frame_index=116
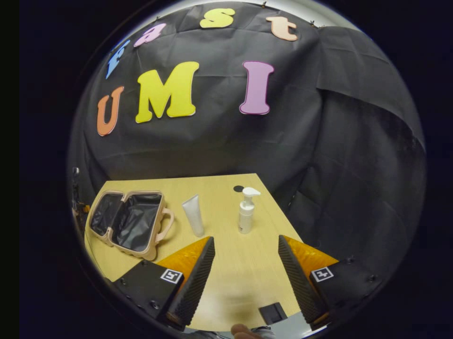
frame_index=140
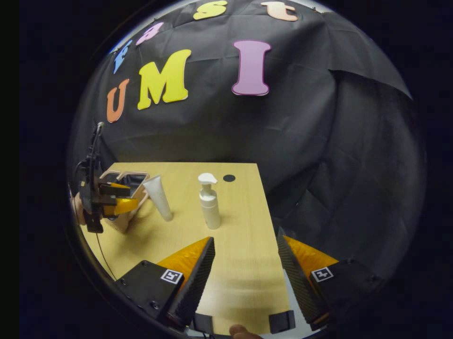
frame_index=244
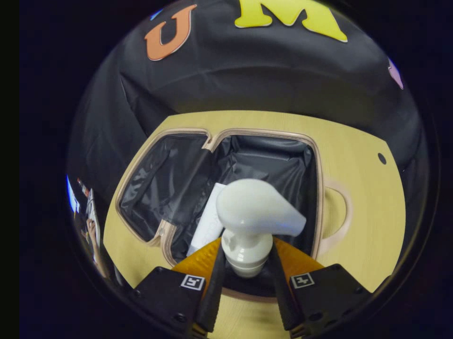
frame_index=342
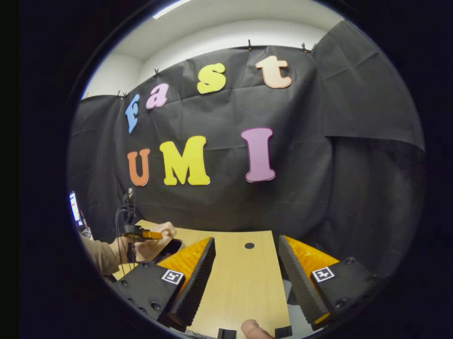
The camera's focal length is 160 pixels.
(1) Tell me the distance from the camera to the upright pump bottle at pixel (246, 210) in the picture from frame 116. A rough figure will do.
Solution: Maybe 44cm.
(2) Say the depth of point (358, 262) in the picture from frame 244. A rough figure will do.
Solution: Its depth is about 15cm.
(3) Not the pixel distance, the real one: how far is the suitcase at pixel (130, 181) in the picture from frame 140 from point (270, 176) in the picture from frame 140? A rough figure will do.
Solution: My estimate is 76cm.
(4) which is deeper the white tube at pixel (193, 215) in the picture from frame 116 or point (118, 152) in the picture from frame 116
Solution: It's point (118, 152) in the picture from frame 116.
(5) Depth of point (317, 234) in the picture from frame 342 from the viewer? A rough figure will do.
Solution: It's roughly 80cm from the lens.
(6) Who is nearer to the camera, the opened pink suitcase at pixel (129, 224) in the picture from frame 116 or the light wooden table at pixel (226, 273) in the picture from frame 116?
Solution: The light wooden table is in front.
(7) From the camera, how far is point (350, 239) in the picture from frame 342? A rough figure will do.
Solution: The camera is 57cm from point (350, 239) in the picture from frame 342.
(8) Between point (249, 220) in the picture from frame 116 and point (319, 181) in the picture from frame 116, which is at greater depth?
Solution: The more distant is point (319, 181) in the picture from frame 116.
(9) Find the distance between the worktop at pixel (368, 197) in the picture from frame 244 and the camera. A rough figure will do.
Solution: Approximately 23cm.
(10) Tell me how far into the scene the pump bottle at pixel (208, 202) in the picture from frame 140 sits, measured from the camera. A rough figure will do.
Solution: The camera is 38cm from the pump bottle at pixel (208, 202) in the picture from frame 140.
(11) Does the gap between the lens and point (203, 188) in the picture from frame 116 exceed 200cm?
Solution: no
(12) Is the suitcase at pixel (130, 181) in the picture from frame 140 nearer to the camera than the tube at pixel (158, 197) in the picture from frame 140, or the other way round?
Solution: That's the tube.
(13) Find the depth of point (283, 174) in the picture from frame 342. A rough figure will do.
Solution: Roughly 79cm.
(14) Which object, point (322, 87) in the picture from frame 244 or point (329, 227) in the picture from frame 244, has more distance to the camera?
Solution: Point (322, 87) in the picture from frame 244 is further away.
